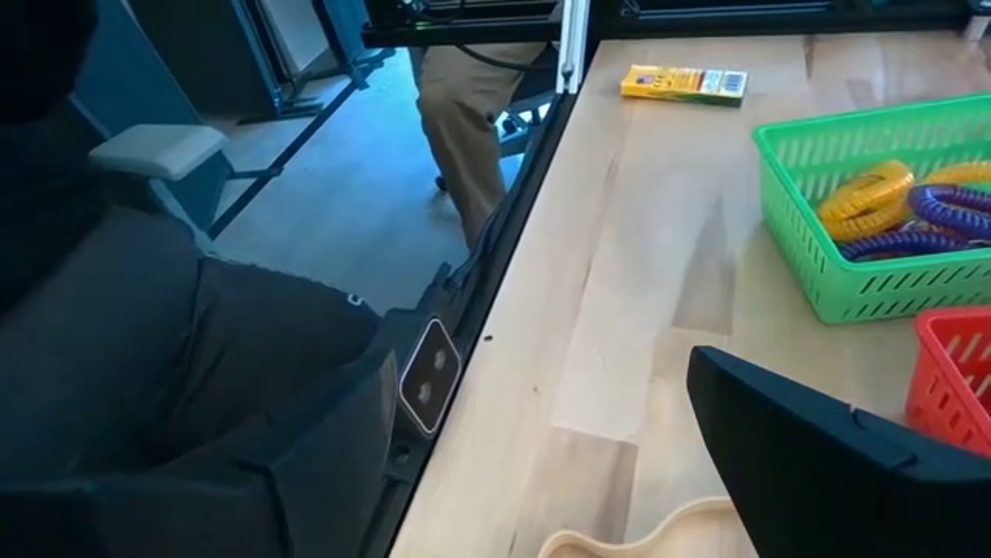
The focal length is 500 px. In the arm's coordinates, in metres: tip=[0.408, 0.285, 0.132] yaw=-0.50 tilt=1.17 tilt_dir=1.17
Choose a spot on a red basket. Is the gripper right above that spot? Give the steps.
Red basket: pixel (948, 405)
Where the gripper would land: (603, 557)
Error right in the image ≈ 0.130 m
Error up in the image ≈ 0.031 m
Image right, in the arm's axes = (cos(yaw), sin(yaw)) = (cos(-0.50), sin(-0.50)) = (0.878, -0.479)
Image up, in the arm's axes = (-sin(yaw), cos(yaw)) = (0.479, 0.878)
Move = error right × image right + error up × image up = 0.130 × (0.878, -0.479) + 0.031 × (0.479, 0.878) = (0.129, -0.035) m
New position = tip + move = (0.408, 0.285) + (0.129, -0.035) = (0.537, 0.250) m
Length of the move = √(0.129² + (-0.035)²) = 0.134 m
Lined up (within 0.02 m)? 0.134 ≥ 0.02, so no
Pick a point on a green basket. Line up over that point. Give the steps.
Green basket: pixel (931, 134)
Where the gripper would land: (603, 557)
Error right in the image ≈ 0.211 m
Error up in the image ≈ 0.192 m
Image right, in the arm's axes = (cos(yaw), sin(yaw)) = (cos(-0.50), sin(-0.50)) = (0.878, -0.479)
Image up, in the arm's axes = (-sin(yaw), cos(yaw)) = (0.479, 0.878)
Move = error right × image right + error up × image up = 0.211 × (0.878, -0.479) + 0.192 × (0.479, 0.878) = (0.277, 0.068) m
New position = tip + move = (0.408, 0.285) + (0.277, 0.068) = (0.685, 0.353) m
Length of the move = √(0.277² + 0.068²) = 0.285 m
Lined up before moving (within 0.02 m)? 0.285 ≥ 0.02, so no
